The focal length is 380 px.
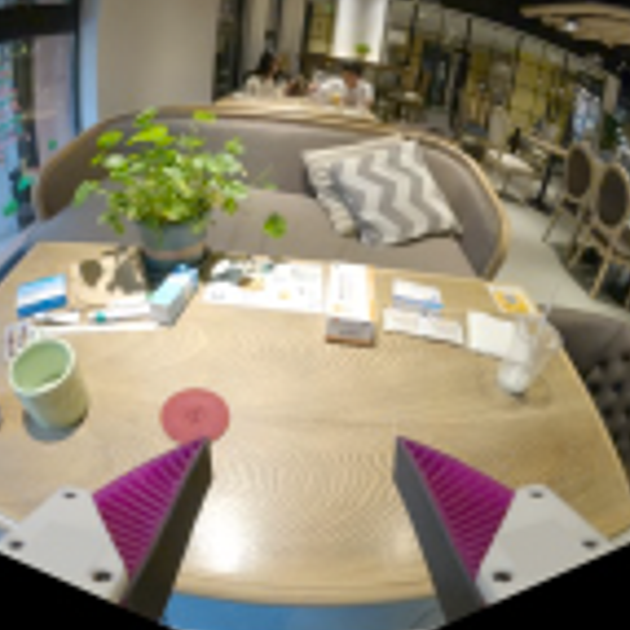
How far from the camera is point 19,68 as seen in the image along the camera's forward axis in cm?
96.4

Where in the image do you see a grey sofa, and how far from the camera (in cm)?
[266, 156], 156.7 cm

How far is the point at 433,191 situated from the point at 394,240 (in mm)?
272

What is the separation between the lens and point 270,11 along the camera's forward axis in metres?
4.069

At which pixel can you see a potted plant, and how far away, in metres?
(165, 191), 0.573 metres

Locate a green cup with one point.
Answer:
[50,381]

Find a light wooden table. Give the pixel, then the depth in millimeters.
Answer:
(319,403), 513 millimeters

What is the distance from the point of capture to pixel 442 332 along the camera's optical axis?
659 millimetres

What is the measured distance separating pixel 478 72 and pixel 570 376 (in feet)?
20.484

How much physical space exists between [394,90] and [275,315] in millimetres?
5471

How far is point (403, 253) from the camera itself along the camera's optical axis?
1.315m

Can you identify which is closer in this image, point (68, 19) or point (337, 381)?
point (337, 381)

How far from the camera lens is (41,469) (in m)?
0.355

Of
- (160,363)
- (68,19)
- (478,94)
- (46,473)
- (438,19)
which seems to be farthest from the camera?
(478,94)

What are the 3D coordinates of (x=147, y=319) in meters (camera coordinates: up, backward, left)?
(-0.009, -0.595, 0.276)

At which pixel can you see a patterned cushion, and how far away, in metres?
(385, 187), 1.355 metres

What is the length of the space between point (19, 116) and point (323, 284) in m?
1.537

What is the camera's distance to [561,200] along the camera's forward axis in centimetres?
262.2

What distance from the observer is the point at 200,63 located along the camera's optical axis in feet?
8.829

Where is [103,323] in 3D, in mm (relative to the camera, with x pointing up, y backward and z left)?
(-18, -570, 350)

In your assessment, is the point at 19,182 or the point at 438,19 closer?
the point at 19,182

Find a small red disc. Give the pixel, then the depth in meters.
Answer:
[196, 411], 0.473 meters

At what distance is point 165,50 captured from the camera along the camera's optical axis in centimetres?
202.6
